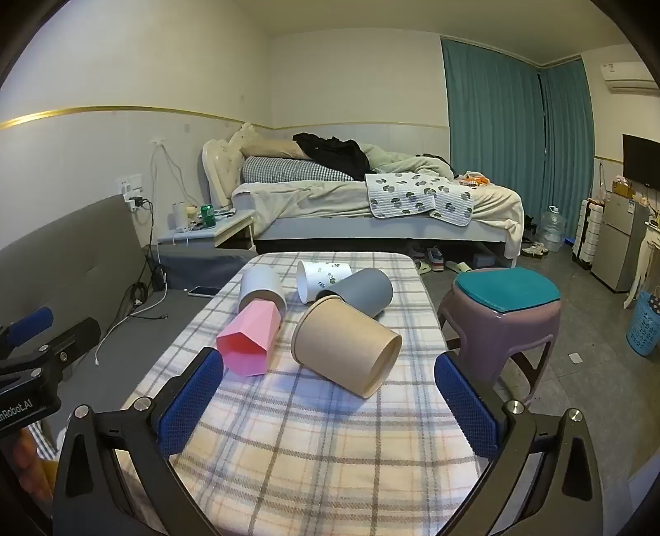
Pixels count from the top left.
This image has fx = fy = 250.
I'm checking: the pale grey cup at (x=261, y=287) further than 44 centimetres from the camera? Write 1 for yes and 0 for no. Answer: 0
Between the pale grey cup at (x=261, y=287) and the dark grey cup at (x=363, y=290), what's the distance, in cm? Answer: Straight line: 13.9 centimetres.
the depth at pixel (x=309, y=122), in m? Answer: Looks like 2.536 metres.
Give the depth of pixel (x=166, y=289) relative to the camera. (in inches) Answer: The depth is 36.2 inches.
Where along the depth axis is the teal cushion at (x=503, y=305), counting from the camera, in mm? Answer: 447 millimetres from the camera.
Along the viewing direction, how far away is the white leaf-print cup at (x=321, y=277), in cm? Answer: 40.3 centimetres.
